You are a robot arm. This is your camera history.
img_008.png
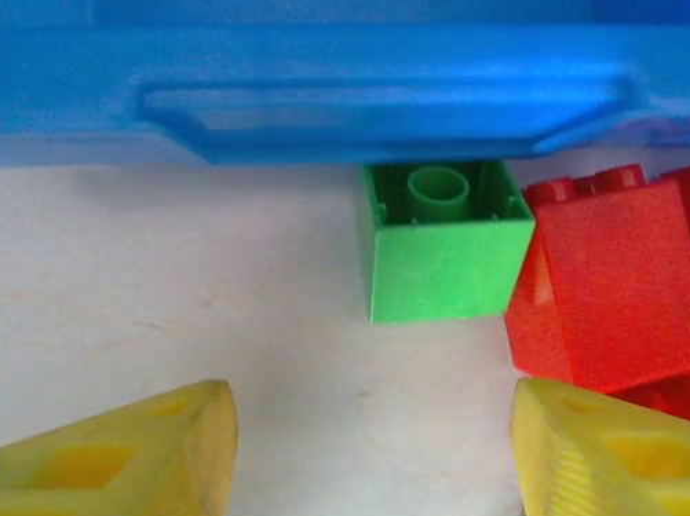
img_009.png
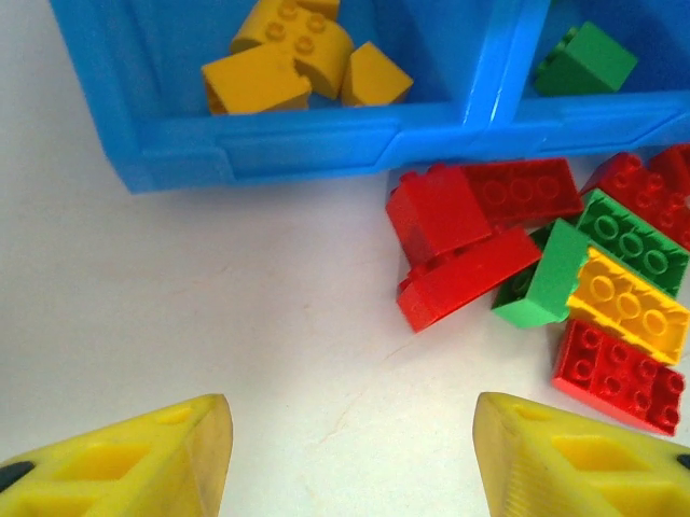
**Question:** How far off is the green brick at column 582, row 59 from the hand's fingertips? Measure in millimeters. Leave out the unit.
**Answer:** 245

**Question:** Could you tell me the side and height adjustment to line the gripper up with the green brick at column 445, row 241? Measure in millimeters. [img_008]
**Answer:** right by 14, up by 20

